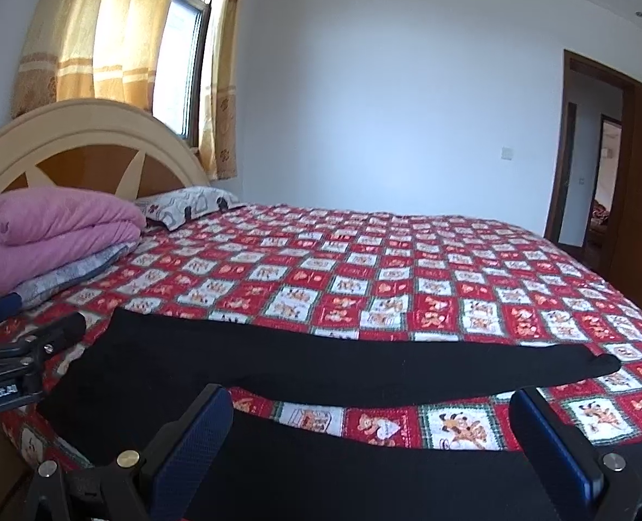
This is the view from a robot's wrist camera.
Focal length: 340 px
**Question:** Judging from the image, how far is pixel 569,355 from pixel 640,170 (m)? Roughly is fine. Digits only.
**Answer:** 2.8

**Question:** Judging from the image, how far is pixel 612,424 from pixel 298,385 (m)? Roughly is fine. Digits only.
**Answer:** 0.4

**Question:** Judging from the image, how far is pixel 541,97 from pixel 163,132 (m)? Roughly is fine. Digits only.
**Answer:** 2.6

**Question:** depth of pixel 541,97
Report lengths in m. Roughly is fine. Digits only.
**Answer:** 2.0

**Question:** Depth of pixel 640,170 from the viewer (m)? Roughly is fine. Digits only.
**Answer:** 1.8

